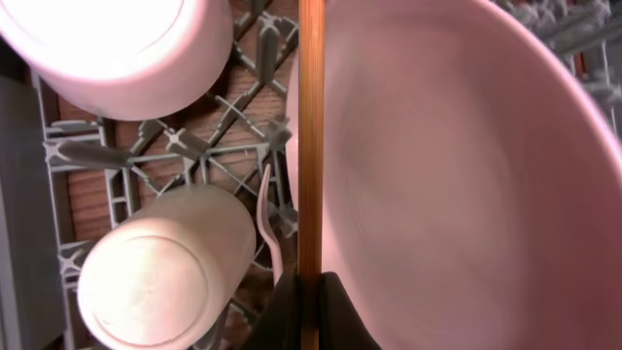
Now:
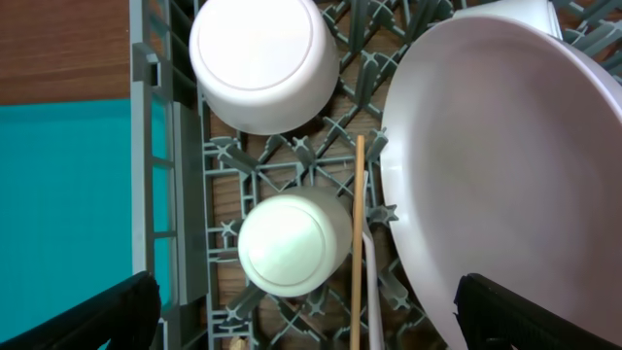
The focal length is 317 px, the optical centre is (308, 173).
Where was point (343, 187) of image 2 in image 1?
[242, 184]
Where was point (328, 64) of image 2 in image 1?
[215, 27]
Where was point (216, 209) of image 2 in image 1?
[75, 215]
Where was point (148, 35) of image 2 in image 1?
out of view
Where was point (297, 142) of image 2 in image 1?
[170, 138]
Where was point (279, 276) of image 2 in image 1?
[142, 332]
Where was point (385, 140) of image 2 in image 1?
[288, 134]
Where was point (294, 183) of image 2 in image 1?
[181, 180]
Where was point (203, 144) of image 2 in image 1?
[45, 129]
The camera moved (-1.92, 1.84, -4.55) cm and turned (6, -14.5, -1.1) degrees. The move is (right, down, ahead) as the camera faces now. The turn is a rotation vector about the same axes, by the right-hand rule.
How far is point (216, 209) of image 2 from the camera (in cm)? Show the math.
In image 1: (75, 215)
Lens distortion: small
Without the rotation = (75, 215) rotated by (-6, 14.5, 1.1) degrees = (177, 238)
Parallax in x = 177 - 216 = -39 px
Pixels from centre = 177 - 308 = -131 px
Depth = (focal length · move right - pixels from centre · move ahead) / parallax = (317 · (-1.92) - (-131) · (-4.55)) / (-39) = (-608.64 - 596.05) / (-39) = -1204.69 / (-39) = 30.9 cm
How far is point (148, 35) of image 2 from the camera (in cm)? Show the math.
In image 1: out of view, so can't triangulate
Estimated depth ≈ 23.2 cm
